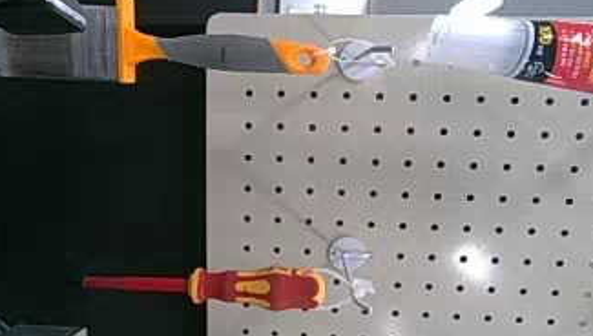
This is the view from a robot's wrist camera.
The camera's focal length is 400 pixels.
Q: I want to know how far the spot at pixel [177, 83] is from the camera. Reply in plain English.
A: It's about 14 inches away.
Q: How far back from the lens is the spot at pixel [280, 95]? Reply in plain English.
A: Looks like 14 inches.
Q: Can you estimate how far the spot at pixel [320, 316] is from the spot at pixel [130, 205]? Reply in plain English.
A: Estimated: 9 inches.
